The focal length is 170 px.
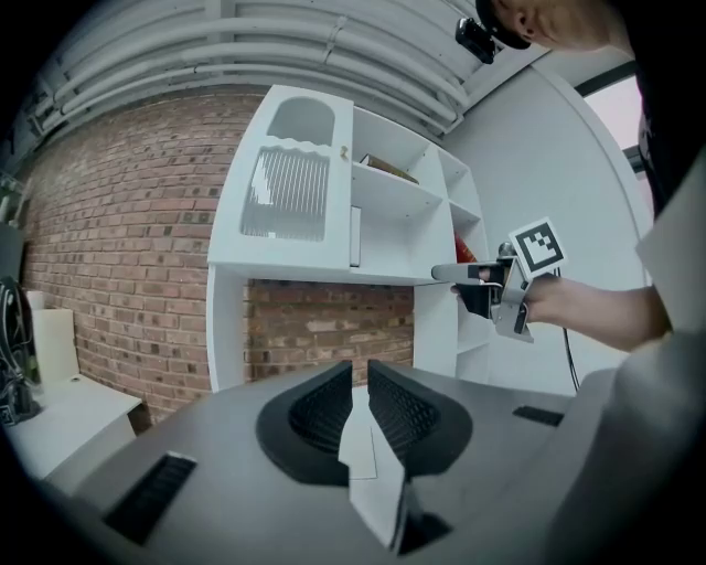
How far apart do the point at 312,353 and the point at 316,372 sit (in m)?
0.608

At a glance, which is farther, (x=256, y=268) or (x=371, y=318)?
(x=371, y=318)

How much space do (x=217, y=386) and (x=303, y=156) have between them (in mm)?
575

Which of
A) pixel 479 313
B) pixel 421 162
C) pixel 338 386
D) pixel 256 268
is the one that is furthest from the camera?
pixel 421 162

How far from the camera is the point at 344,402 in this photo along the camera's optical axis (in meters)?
0.095

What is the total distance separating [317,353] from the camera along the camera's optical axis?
2.068 ft

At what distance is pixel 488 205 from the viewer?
89.5 cm

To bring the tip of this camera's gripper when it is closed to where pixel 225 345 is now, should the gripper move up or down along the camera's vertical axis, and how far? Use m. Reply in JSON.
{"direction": "down", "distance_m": 0.107}

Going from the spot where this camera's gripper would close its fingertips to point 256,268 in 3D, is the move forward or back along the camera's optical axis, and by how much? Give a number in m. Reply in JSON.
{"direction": "forward", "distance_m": 0.235}

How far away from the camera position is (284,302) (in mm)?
603

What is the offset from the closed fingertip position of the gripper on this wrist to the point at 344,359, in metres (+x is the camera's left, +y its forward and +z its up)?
(0.054, 0.561, -0.288)

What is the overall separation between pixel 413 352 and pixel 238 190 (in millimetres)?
955

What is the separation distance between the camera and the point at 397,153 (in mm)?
684

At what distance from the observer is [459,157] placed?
105.4cm

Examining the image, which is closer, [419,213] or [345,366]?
[345,366]

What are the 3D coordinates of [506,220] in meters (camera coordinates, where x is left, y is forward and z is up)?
(-0.931, 0.783, 0.366)

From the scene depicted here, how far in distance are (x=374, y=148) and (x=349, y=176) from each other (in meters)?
0.443

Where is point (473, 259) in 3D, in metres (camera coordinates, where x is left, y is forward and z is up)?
(-0.508, 0.627, 0.085)

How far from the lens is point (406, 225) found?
773 millimetres

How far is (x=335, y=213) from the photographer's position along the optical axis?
37.3cm

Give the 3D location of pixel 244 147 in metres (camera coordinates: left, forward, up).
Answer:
(0.273, 0.299, 0.325)

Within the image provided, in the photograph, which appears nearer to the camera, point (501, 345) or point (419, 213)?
point (419, 213)

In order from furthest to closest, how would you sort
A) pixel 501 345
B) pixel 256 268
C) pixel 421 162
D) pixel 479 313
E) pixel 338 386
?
pixel 501 345 → pixel 421 162 → pixel 256 268 → pixel 479 313 → pixel 338 386

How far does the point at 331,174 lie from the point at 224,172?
577 millimetres

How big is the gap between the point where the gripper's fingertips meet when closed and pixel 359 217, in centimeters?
37.1

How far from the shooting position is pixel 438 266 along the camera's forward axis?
0.811 ft

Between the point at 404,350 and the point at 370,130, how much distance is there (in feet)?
3.385
